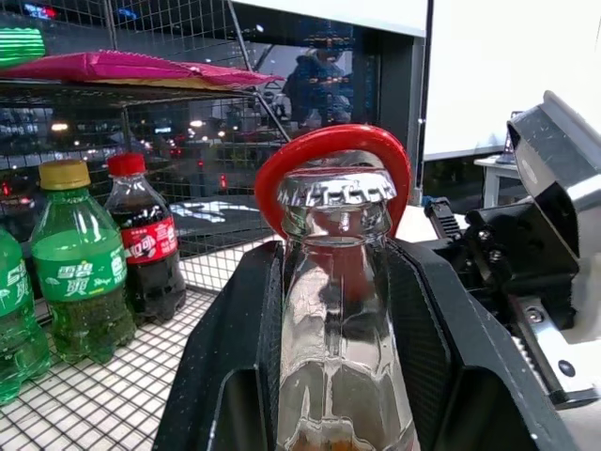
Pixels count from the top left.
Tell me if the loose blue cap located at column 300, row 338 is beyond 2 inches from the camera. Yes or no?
Loose blue cap not visible

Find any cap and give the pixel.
column 337, row 188

